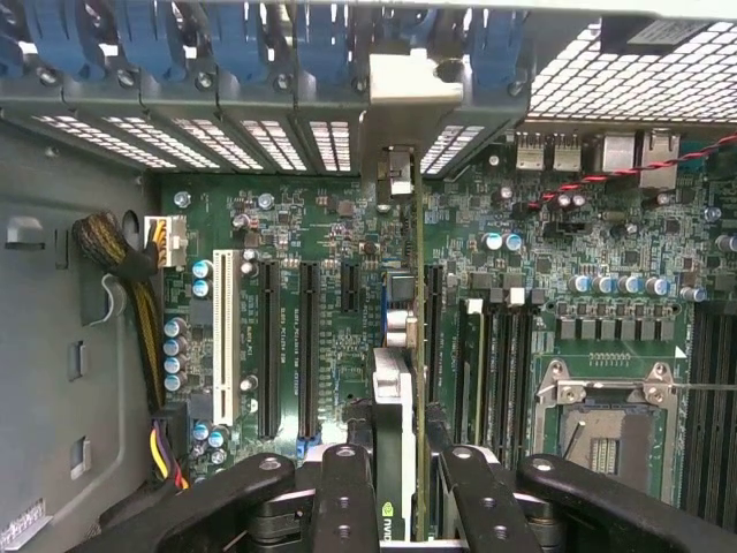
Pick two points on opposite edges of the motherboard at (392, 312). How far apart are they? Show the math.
True span ≈ 27.6 cm
Edge pixels: (165, 300), (693, 328)
Span in pixels = √((693 - 165)² + (328 - 300)²) = 529 px
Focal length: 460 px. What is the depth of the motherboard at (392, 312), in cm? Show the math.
Distance from the camera = focal length · true span / span in pixels = 460 · 27.6 / 529 = 24.0 cm
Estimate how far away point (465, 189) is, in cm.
23.0
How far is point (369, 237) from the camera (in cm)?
23.0
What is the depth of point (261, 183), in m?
0.227
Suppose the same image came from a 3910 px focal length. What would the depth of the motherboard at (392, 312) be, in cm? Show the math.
Distance from the camera = focal length · true span / span in pixels = 3910 · 27.6 / 529 = 204.0 cm
